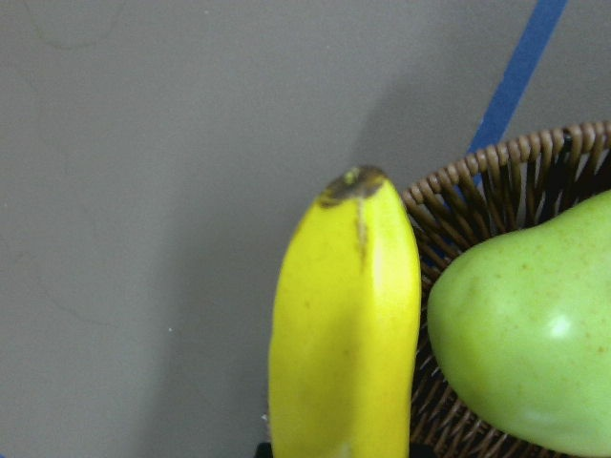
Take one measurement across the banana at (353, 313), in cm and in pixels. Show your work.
Real size ≈ 3.8 cm
Edges: (274, 309), (418, 317)
Size in pixels = √((418 − 274)² + (317 − 309)²) = 144 px
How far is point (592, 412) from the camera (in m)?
0.113
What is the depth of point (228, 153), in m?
0.203
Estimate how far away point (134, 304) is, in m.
0.225
